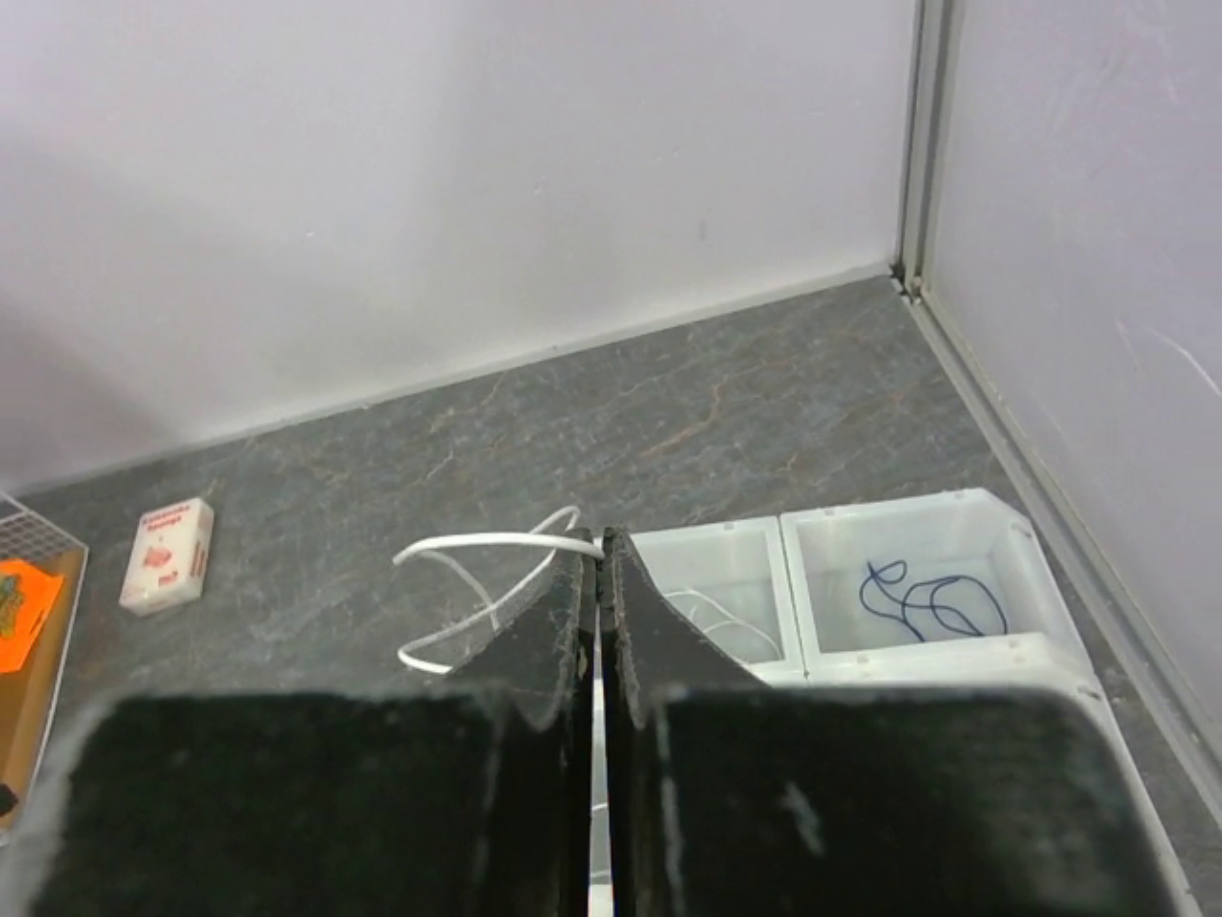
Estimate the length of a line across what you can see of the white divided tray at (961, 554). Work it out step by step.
Actual size ≈ 18.1 cm
Opposite edges: (791, 581), (1053, 579)
Size in the image = √((1053 - 791)² + (581 - 579)²) = 262 px
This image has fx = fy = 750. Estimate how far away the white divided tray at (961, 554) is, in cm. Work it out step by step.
Depth = focal length · actual size / size in the image = 750 · 18.1 / 262 = 51.8 cm
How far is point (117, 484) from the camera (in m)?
0.853
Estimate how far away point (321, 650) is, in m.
0.650
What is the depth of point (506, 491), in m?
0.715
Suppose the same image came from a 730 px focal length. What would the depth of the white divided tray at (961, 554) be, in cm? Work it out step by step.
Depth = focal length · actual size / size in the image = 730 · 18.1 / 262 = 50.4 cm
